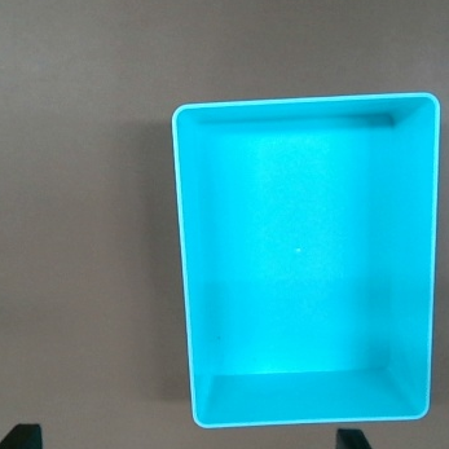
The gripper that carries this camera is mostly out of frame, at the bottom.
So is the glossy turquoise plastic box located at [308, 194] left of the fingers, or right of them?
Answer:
right
